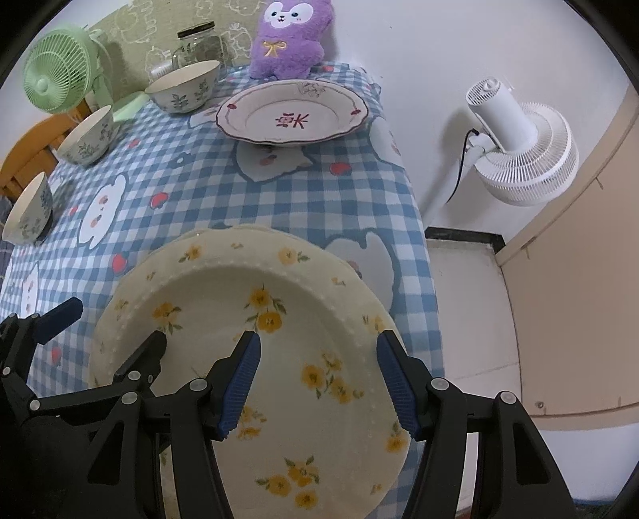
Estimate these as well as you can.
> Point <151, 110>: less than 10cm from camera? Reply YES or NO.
NO
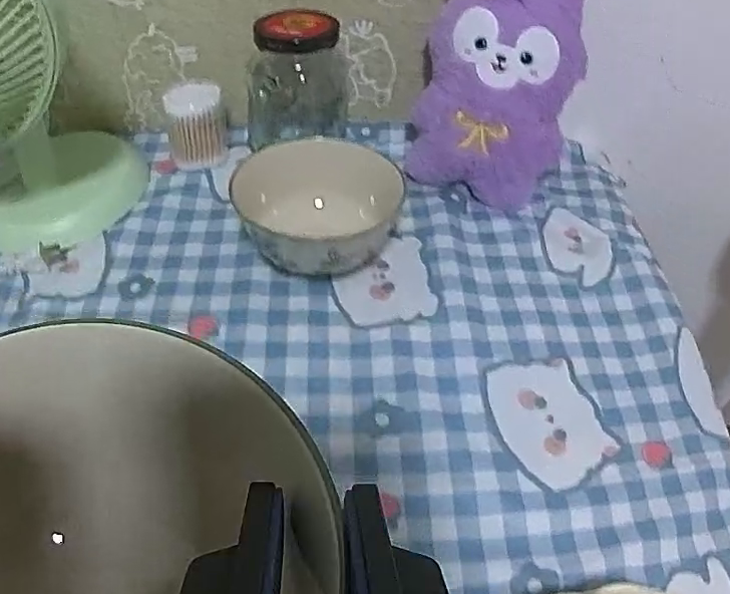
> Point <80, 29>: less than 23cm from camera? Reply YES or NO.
NO
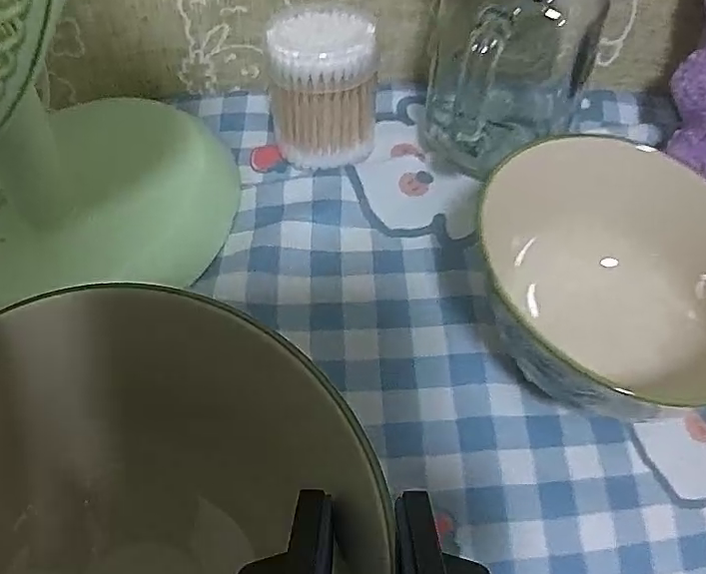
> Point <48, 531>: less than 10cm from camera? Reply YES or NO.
NO
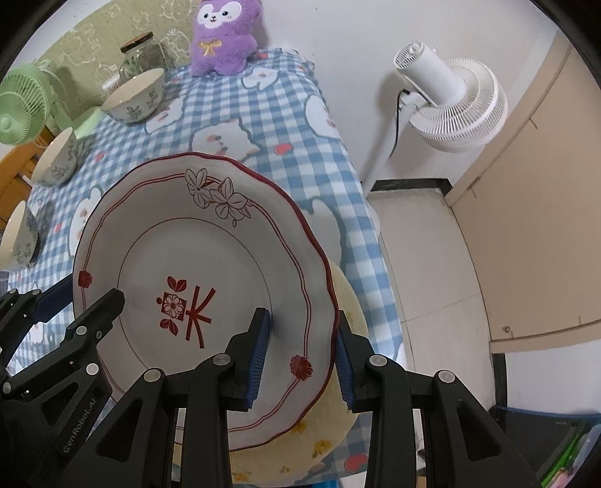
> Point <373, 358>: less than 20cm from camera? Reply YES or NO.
YES
